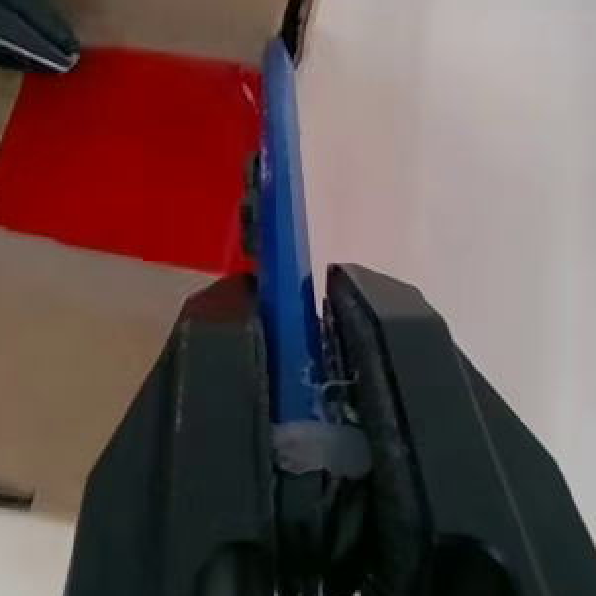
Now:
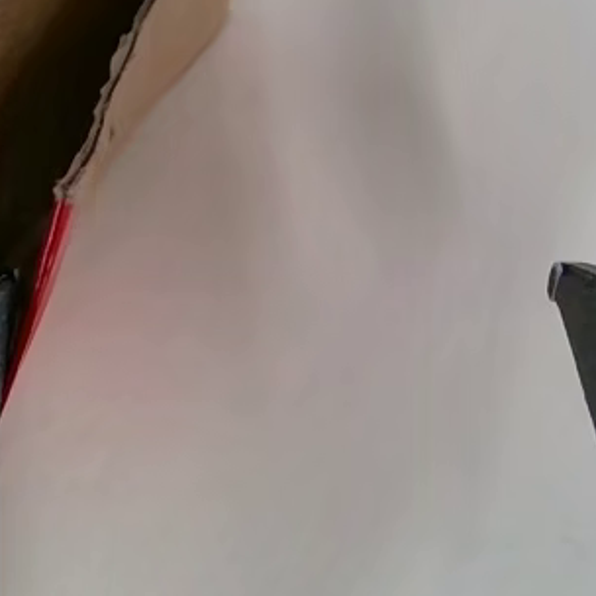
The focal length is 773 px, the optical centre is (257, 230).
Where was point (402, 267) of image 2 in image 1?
hidden
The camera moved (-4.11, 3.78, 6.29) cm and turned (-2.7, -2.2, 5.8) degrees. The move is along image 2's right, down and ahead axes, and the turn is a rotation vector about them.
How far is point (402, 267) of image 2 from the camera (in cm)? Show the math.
Same point in image 1: hidden, so can't triangulate
Estimated depth ≈ 13.7 cm
